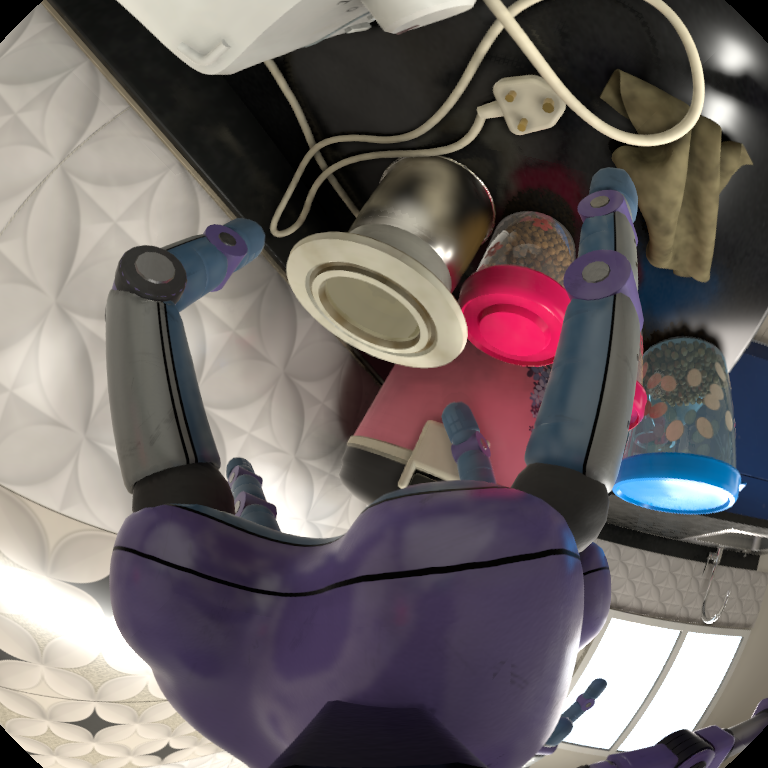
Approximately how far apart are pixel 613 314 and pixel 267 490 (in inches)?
14.03

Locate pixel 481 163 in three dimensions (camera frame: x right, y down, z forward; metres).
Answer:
(0.072, -0.162, 0.180)

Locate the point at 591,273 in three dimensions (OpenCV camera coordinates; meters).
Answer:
(0.057, -0.030, 0.068)

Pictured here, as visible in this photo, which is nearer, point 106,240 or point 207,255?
point 207,255

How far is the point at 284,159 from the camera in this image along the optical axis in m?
0.239

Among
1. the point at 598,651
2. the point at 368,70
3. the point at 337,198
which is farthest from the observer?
the point at 598,651

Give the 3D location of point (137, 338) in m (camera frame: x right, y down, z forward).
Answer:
(-0.055, -0.010, 0.053)

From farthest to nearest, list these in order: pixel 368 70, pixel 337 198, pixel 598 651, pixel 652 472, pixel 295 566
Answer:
pixel 598 651
pixel 337 198
pixel 652 472
pixel 368 70
pixel 295 566

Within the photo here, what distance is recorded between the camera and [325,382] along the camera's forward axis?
1.223 ft

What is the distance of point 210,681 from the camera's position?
2.8cm

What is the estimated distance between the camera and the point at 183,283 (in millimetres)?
70

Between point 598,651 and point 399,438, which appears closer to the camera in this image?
point 399,438

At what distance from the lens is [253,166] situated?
217 millimetres

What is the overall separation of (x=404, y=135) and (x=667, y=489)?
14.09 inches

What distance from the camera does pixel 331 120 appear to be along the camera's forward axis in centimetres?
18.7

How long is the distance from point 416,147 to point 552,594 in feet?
0.862

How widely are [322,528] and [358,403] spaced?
0.195m

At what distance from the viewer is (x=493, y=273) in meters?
0.170

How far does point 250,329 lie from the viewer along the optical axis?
276mm

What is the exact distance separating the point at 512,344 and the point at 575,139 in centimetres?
15.2

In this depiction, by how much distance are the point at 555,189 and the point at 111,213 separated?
330 millimetres

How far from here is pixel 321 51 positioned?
0.414 ft

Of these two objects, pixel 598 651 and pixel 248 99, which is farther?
pixel 598 651
